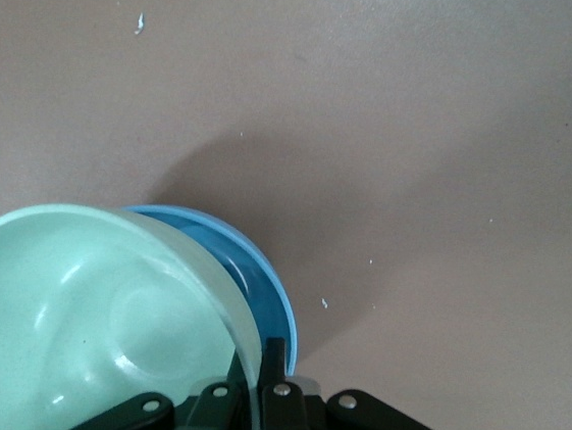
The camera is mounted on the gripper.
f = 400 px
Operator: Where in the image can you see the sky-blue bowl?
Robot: 259,265
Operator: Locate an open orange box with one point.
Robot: I can't spot any open orange box.
